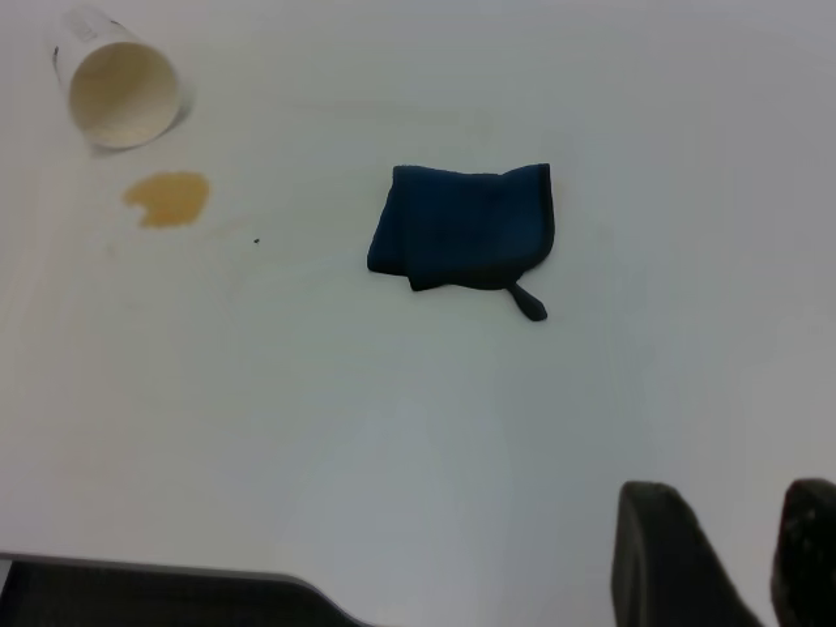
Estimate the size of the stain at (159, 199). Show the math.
Actual size ~ 6.6 cm
Edges: (124, 202), (207, 197)
Size in pixels = sqrt((207 - 124)**2 + (202 - 197)**2) = 83 px
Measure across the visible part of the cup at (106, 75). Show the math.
Actual size ~ 8.5 cm
Edges: (63, 91), (165, 56)
Size in pixels = sqrt((165 - 63)**2 + (91 - 56)**2) = 108 px
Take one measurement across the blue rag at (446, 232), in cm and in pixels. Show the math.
Actual size ~ 12.7 cm
Edges: (378, 226), (551, 243)
Size in pixels = sqrt((551 - 378)**2 + (243 - 226)**2) = 174 px
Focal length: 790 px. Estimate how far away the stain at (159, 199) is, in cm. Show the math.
Depth = focal length * actual size / size in pixels = 790 * 6.6 / 83 = 62.8 cm
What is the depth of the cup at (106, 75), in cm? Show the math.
Depth = focal length * actual size / size in pixels = 790 * 8.5 / 108 = 62.2 cm
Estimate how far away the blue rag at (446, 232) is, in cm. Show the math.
Depth = focal length * actual size / size in pixels = 790 * 12.7 / 174 = 57.7 cm
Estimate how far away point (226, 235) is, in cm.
61.4
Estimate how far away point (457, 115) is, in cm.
67.3
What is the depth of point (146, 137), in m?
0.68
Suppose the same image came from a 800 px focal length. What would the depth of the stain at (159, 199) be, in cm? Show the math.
Depth = focal length * actual size / size in pixels = 800 * 6.6 / 83 = 63.6 cm
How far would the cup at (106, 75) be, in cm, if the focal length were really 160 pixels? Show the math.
Depth = focal length * actual size / size in pixels = 160 * 8.5 / 108 = 12.6 cm
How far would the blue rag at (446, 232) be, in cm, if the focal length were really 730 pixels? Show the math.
Depth = focal length * actual size / size in pixels = 730 * 12.7 / 174 = 53.3 cm
